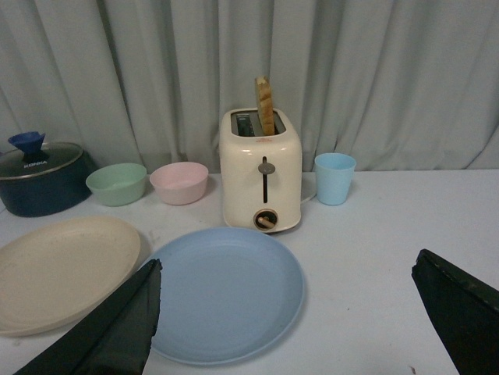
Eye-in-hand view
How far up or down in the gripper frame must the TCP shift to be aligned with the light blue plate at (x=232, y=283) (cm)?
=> down: 25.7 cm
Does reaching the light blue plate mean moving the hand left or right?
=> left
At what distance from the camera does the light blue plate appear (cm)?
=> 43.2 cm
